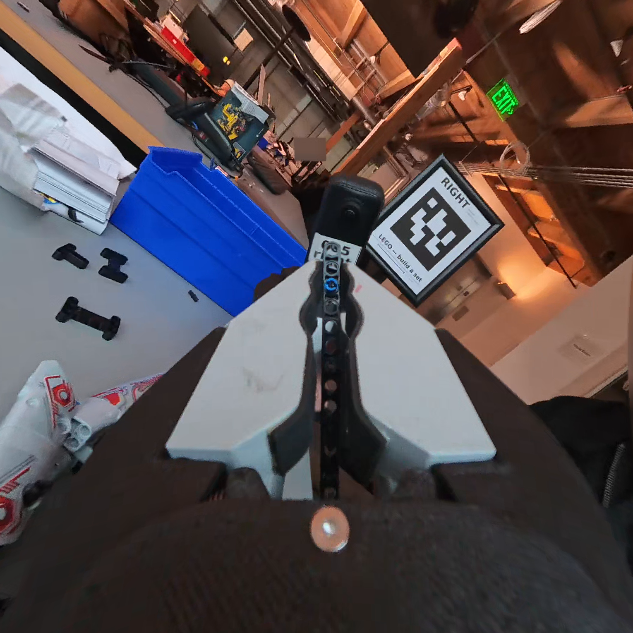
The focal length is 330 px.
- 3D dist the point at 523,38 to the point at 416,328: 4.626 m.
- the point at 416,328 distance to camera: 0.094 m.
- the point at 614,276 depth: 2.640 m.
